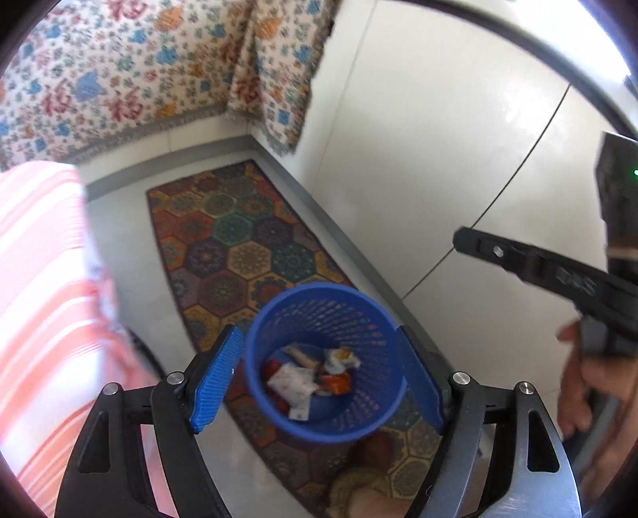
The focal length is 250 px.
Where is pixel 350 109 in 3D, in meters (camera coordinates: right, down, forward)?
(0.080, -0.358, 0.486)

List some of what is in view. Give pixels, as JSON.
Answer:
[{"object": "blue plastic mesh bin", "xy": [325, 360]}]

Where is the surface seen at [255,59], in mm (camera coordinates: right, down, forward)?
(-195, -652, 562)

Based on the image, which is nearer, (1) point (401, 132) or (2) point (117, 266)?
(1) point (401, 132)

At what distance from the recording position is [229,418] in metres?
0.434

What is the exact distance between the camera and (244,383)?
491 millimetres

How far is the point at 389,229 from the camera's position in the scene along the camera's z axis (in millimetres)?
547

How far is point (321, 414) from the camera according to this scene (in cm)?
45.2

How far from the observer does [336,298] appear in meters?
0.412

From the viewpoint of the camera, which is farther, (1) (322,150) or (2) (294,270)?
(2) (294,270)

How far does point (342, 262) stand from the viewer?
0.763 metres

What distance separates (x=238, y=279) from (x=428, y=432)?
26.18 inches

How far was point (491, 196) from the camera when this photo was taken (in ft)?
1.068

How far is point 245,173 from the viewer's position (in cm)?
91.3

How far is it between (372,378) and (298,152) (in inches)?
25.97

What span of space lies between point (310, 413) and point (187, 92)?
98.5 cm

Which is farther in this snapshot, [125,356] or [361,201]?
[361,201]

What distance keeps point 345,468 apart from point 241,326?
0.421m
